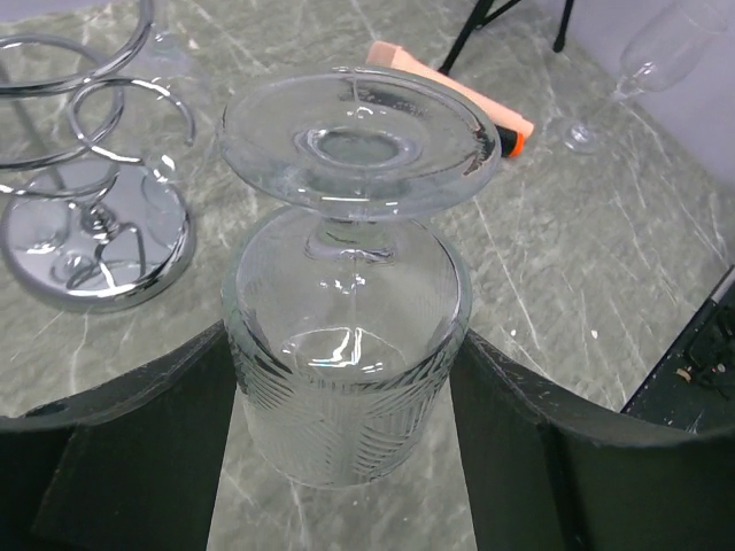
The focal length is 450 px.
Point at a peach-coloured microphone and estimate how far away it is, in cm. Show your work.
Pixel: (386, 54)
Endpoints: (370, 48), (533, 126)
Apparent size = √((533 - 370)² + (126 - 48)²) = 181 px
True size ≈ 23.3 cm
Depth = focal length · true size / apparent size = 450 · 23.3 / 181 = 57.9 cm
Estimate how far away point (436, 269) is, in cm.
11.9
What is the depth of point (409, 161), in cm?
9.4
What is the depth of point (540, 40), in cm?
73.7
